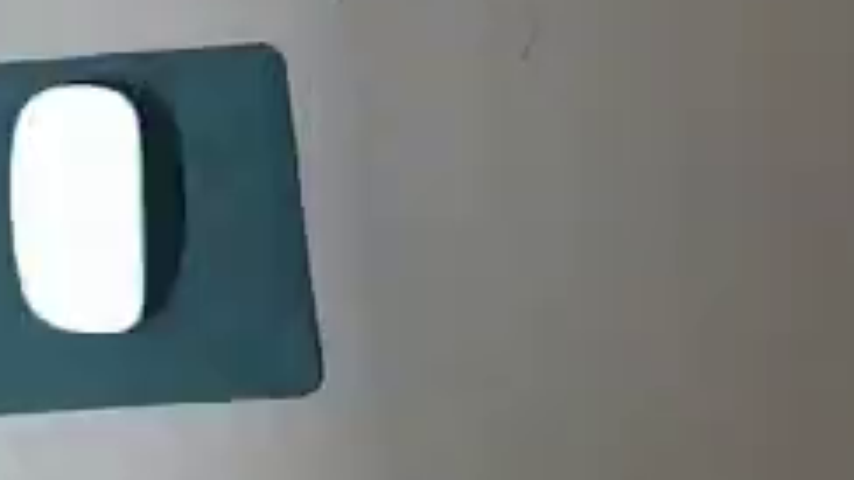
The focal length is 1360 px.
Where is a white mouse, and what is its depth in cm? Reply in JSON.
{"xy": [75, 152], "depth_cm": 59.8}
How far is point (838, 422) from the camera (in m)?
0.620
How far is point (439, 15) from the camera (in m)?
0.599
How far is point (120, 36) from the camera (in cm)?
60.6
